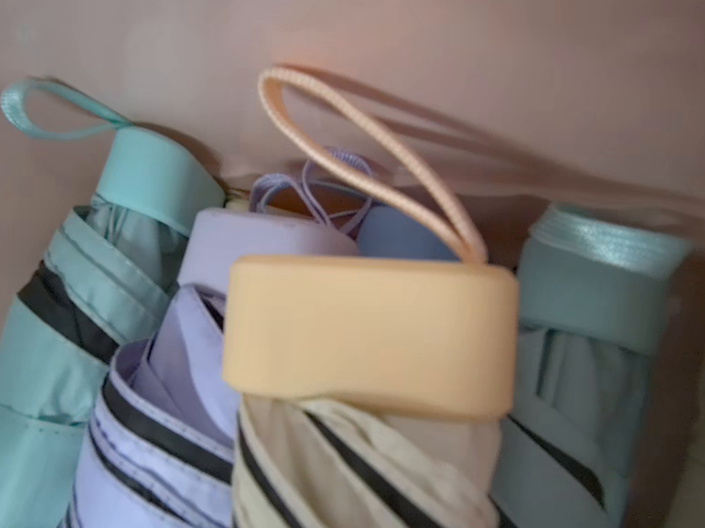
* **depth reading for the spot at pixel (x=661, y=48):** 0.078 m
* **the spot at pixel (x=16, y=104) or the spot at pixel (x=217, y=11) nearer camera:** the spot at pixel (x=217, y=11)
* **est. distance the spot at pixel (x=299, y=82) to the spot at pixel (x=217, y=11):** 0.024 m
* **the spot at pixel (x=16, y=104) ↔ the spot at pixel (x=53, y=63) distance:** 0.024 m
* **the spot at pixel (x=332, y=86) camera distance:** 0.108 m
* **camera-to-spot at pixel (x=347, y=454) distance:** 0.071 m
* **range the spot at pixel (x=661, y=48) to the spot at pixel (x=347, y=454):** 0.077 m
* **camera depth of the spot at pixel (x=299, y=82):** 0.108 m
